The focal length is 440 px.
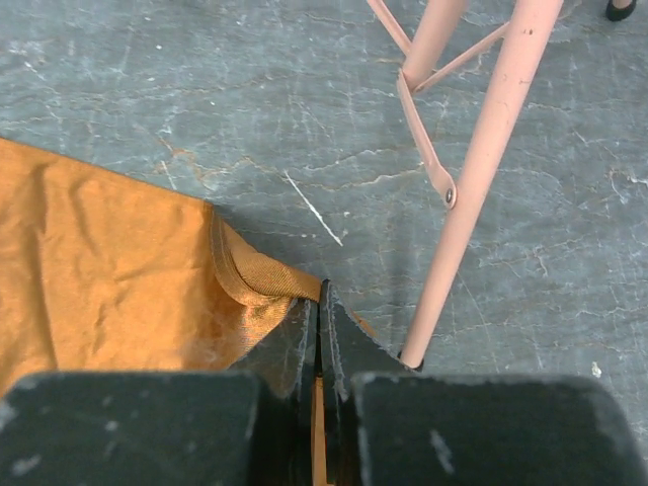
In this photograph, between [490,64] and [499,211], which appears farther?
[490,64]

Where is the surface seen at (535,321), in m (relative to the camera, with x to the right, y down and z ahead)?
(0.151, 0.056, 0.310)

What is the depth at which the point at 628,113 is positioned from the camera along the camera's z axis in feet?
1.127

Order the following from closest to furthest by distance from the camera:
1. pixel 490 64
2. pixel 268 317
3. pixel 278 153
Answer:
pixel 268 317 < pixel 278 153 < pixel 490 64

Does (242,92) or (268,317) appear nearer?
(268,317)

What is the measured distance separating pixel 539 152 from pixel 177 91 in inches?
10.95

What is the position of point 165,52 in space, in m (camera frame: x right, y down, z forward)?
(-0.121, -0.146, 0.333)

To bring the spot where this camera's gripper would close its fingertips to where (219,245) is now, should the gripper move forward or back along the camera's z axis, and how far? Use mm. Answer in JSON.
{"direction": "forward", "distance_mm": 153}

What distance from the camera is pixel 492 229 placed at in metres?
0.321

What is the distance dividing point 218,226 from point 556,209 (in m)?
0.250

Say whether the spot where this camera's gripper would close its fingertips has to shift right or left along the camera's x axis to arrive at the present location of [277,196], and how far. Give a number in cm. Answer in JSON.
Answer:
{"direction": "left", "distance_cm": 3.2}

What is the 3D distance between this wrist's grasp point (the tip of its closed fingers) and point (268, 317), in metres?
0.158

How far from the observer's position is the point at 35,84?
32.4 cm

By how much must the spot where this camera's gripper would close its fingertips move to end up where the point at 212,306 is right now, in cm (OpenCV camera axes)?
(-7.6, 2.6, 15.1)

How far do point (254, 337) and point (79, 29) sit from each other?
0.270 meters

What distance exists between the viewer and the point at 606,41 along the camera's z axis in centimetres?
35.4

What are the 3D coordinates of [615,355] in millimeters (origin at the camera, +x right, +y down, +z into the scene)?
(207, 80, 309)

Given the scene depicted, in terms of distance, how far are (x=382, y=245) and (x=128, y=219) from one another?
0.595ft

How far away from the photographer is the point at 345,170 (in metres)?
0.323

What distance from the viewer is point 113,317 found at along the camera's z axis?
0.296 metres

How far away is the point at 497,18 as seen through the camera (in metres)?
0.353

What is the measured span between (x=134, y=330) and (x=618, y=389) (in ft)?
1.110

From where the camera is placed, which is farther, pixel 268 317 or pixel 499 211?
pixel 499 211

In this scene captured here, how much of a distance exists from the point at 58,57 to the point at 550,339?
1.371 feet

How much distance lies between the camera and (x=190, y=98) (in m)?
0.327

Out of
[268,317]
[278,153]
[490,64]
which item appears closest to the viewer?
[268,317]

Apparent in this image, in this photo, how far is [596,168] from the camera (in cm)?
33.4
